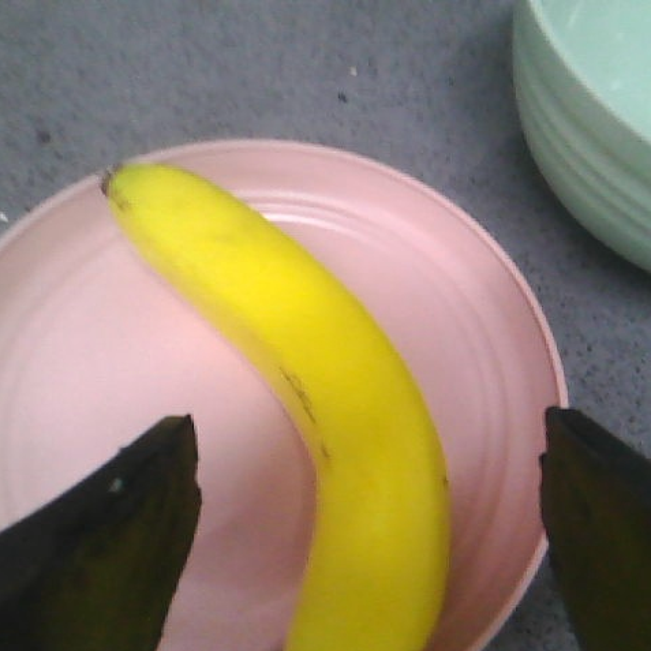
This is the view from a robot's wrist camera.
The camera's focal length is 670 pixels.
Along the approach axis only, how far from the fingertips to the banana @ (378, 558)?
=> 0.031 m
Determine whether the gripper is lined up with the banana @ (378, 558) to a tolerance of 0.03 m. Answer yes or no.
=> no
